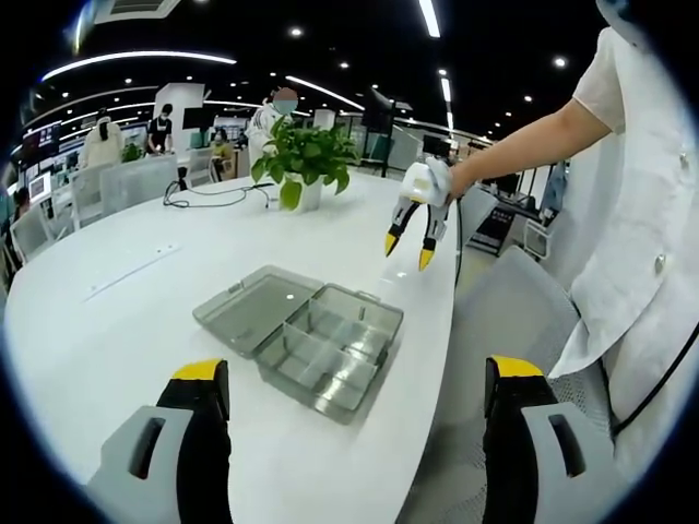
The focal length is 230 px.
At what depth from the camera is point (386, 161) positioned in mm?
2069

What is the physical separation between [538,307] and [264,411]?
0.336 meters

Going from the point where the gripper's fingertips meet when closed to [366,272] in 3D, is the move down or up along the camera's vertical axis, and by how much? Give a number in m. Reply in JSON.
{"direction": "up", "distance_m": 0.035}

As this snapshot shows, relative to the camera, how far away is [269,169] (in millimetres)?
633

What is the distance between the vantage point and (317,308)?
287mm

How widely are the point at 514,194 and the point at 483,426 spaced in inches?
138.97

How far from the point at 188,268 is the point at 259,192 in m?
0.625

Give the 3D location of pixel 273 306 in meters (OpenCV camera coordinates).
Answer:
(-0.109, 0.061, 0.293)

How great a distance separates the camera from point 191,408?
54mm

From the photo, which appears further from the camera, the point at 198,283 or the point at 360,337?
the point at 198,283

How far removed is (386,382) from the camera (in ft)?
0.792

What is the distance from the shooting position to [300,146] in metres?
0.626

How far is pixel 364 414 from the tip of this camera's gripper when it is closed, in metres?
0.134

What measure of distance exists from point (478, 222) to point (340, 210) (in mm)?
718

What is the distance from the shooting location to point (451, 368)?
280mm

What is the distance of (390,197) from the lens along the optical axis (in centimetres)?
116.4

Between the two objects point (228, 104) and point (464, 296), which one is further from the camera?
point (228, 104)

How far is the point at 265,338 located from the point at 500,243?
3.094 metres

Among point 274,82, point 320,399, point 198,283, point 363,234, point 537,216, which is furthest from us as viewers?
point 274,82

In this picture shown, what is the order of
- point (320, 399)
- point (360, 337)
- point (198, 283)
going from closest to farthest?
1. point (320, 399)
2. point (360, 337)
3. point (198, 283)

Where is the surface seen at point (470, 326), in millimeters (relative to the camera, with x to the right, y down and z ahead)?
(180, 104, 317)

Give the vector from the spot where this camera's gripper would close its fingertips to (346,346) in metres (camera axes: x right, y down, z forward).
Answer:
(-0.014, 0.052, 0.167)

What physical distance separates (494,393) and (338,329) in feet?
0.835

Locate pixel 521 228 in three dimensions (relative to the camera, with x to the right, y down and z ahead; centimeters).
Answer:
(200.1, -38.4, 221.5)

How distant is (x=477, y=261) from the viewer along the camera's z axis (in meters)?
2.398

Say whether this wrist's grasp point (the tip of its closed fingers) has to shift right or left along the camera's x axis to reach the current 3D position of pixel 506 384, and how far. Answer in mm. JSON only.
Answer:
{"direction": "right", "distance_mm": 58}

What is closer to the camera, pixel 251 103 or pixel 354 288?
pixel 354 288
